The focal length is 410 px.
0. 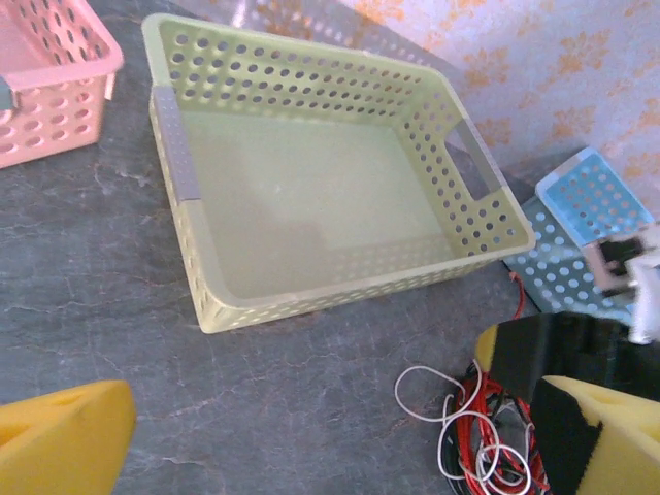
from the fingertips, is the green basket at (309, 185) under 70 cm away Yes
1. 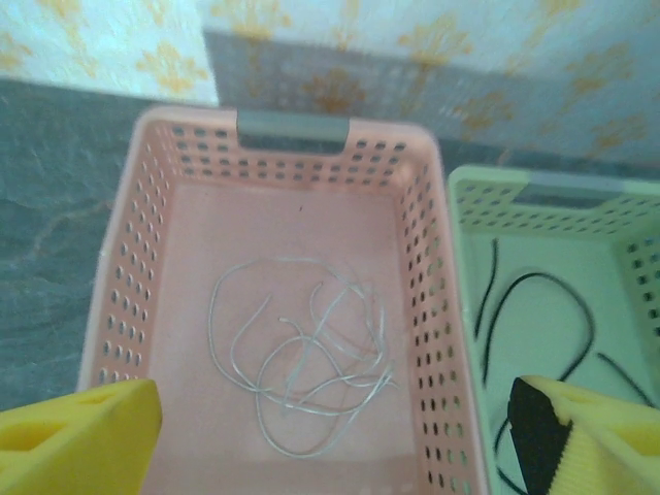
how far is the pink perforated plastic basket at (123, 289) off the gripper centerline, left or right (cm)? left by 12.4
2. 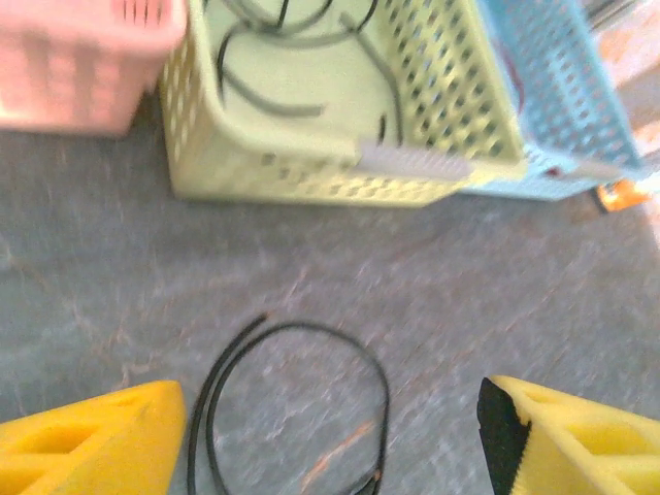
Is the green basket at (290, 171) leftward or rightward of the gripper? left
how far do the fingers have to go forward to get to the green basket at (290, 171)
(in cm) 12.0
